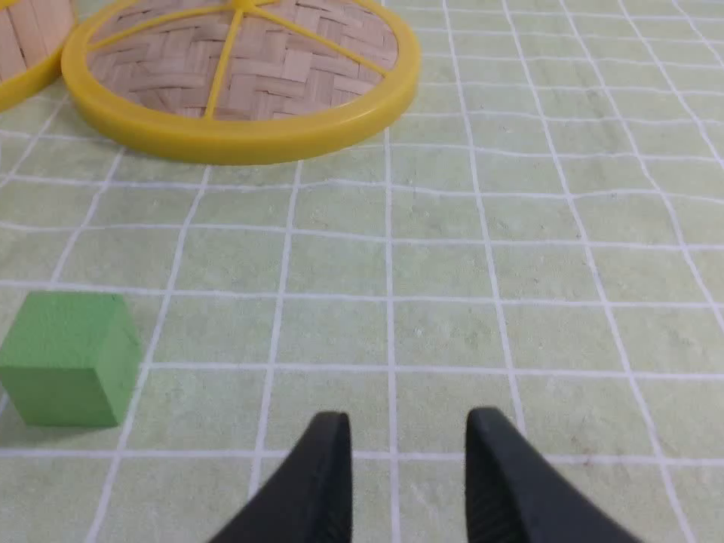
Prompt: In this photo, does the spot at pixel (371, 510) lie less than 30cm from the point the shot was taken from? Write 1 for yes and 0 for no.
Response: 1

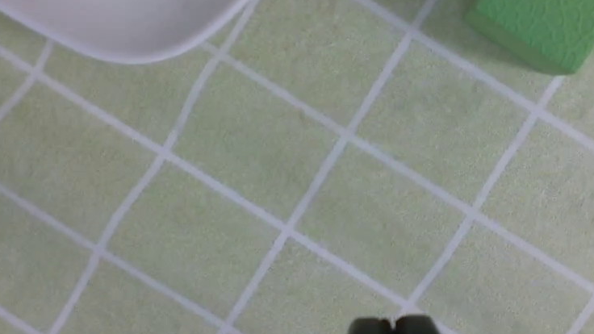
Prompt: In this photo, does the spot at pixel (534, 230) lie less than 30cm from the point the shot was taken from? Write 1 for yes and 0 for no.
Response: 1

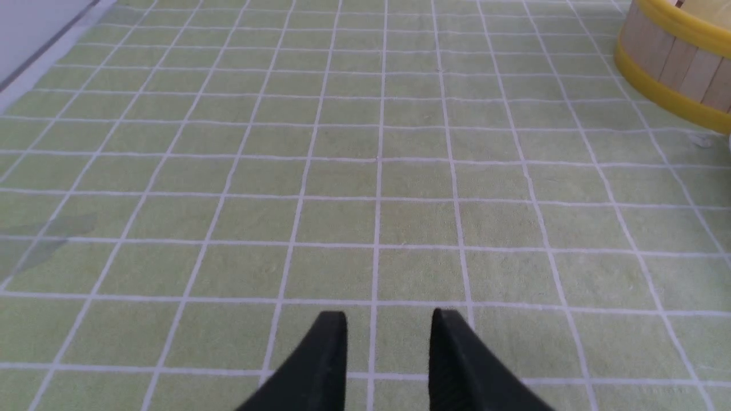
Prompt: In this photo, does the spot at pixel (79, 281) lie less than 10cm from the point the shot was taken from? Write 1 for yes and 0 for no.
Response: 0

